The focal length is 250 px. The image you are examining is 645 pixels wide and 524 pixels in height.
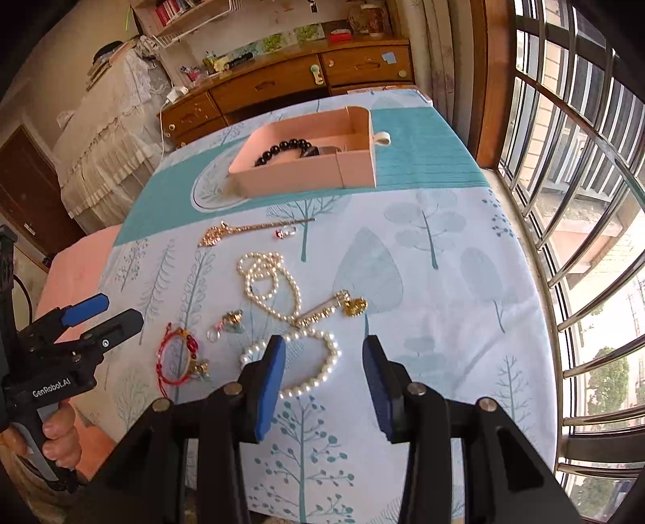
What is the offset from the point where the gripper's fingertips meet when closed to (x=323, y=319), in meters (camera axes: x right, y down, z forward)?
(-0.001, -0.002, 0.072)

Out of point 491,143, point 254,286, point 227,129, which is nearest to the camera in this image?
point 254,286

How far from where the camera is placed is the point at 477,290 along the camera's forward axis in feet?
0.58

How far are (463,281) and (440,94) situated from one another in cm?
94.0

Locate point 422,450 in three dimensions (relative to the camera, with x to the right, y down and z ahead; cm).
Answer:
(2.6, 4.5, 5.0)

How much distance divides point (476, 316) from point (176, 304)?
308mm

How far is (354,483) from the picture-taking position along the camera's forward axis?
0.13 m

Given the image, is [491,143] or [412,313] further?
[491,143]

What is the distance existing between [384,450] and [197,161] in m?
0.56

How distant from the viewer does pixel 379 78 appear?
701mm

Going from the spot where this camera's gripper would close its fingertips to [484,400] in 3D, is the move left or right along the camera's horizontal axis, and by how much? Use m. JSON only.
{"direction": "right", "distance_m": 0.054}

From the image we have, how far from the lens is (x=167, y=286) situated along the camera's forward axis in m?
0.27

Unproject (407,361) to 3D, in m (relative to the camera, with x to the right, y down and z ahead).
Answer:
(0.063, 0.062, 0.169)

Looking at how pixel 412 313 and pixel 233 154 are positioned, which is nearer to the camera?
pixel 412 313

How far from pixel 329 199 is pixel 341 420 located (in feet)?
0.72

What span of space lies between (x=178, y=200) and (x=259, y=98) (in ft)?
2.54

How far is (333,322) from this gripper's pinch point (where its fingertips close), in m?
0.07

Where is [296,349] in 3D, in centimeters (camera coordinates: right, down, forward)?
(-2.2, 5.9, 19.5)

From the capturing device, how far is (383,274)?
208 mm

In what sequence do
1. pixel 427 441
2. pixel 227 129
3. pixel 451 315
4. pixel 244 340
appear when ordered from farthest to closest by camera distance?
pixel 227 129, pixel 244 340, pixel 451 315, pixel 427 441

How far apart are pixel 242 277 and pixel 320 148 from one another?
192 millimetres

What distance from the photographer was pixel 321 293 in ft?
0.70

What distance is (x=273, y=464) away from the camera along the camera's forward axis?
0.15 m

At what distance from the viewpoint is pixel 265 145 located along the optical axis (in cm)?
34.1

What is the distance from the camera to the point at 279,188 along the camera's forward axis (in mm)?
286

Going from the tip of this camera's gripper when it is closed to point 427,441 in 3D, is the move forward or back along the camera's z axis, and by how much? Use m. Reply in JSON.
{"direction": "back", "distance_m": 0.077}

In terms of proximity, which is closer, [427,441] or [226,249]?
[427,441]
